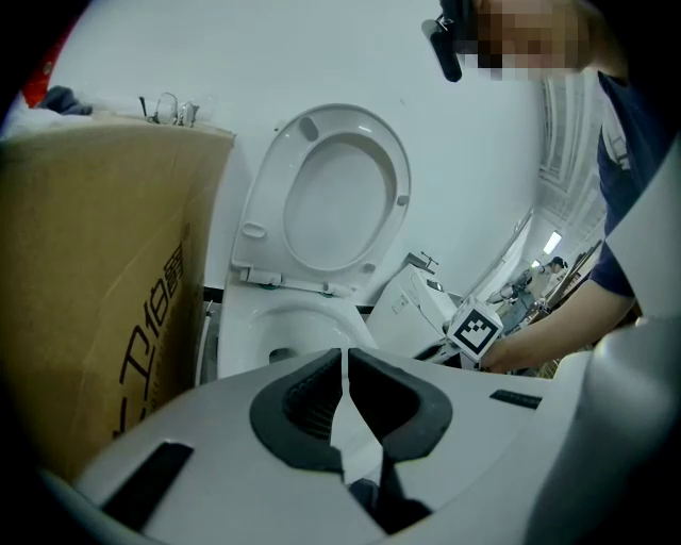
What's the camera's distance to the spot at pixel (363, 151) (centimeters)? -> 28.1 centimeters.
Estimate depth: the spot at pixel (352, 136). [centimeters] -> 24.9 centimeters.
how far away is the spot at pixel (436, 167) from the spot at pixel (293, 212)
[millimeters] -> 721 millimeters.
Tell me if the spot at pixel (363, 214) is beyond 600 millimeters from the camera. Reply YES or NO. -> NO.
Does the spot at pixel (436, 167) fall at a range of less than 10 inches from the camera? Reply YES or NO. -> NO.
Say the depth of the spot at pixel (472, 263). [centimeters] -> 153.2 centimeters.
